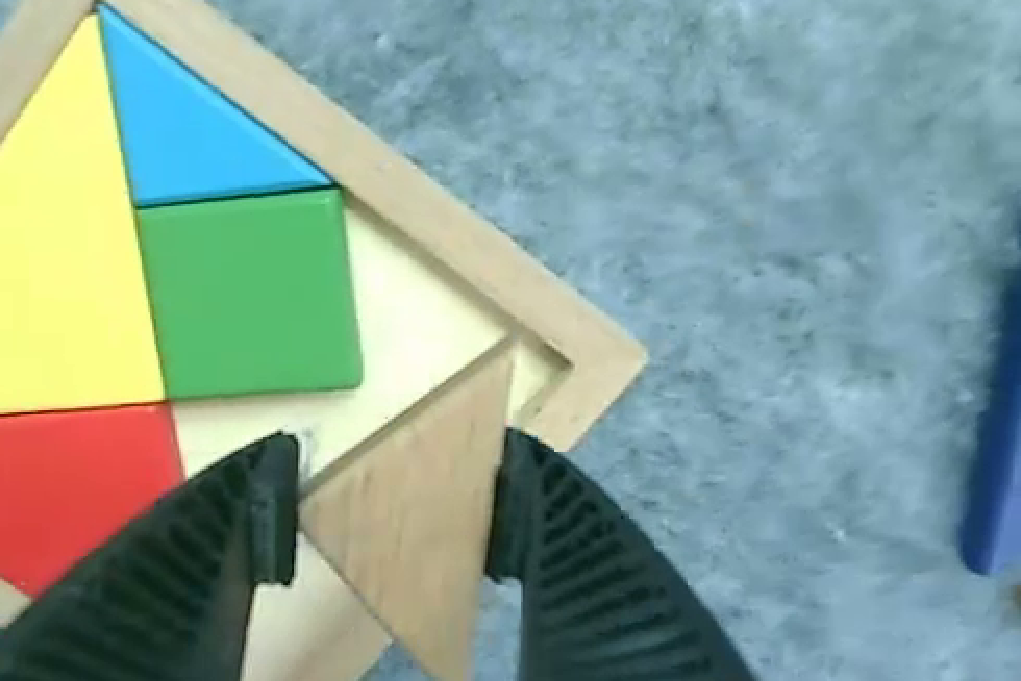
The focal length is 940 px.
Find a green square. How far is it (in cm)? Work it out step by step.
Position in the image: (251, 290)
Opposite edges: (152, 308), (350, 286)
Apparent span = √((350 - 152)² + (308 - 286)²) = 199 px
True span ≈ 3.6 cm
Distance from the camera = focal length × true span / apparent span = 940 × 3.6 / 199 = 17.0 cm
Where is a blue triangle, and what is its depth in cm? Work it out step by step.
Position in the image: (194, 148)
Opposite edges: (134, 200), (218, 92)
Apparent span = √((218 - 134)² + (200 - 92)²) = 137 px
True span ≈ 2.4 cm
Distance from the camera = focal length × true span / apparent span = 940 × 2.4 / 137 = 16.5 cm
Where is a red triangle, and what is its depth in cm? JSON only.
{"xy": [28, 492], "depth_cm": 17.8}
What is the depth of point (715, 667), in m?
0.09
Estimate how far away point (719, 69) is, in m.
0.16
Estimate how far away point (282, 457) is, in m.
0.12
